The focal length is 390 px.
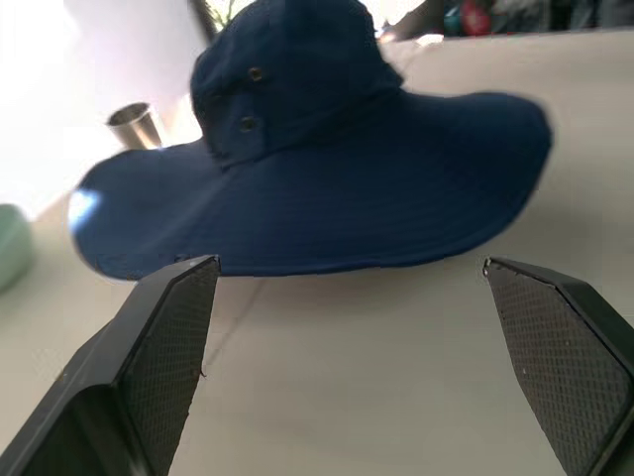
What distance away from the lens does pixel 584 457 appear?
6.7cm

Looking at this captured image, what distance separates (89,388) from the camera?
0.182 feet

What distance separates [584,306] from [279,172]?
186mm

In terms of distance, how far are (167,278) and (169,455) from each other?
0.108 ft

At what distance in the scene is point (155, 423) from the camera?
2.60 inches

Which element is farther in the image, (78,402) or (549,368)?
(549,368)

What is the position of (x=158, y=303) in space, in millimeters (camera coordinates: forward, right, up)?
(69, -28, -11)

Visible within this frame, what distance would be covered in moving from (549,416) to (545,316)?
0.020 meters

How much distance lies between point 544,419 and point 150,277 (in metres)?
0.086

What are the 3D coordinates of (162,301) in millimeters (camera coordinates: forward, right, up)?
(70, -28, -11)

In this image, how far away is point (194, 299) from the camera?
8.4cm

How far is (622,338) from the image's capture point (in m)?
0.063

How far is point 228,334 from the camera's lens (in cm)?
29.0

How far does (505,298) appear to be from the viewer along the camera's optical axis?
0.095 meters

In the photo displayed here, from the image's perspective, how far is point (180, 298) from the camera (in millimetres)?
76

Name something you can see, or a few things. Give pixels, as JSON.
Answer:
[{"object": "cap", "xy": [327, 169]}]
